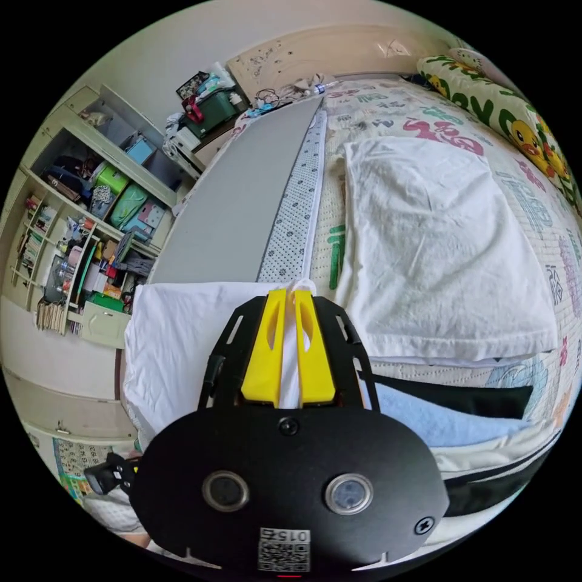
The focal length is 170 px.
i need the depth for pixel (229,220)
390 mm
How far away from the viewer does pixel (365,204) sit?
233 mm
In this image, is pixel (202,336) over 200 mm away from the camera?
yep
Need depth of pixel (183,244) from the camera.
471 mm
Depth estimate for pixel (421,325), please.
151 mm
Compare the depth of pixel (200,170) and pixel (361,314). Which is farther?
pixel (200,170)
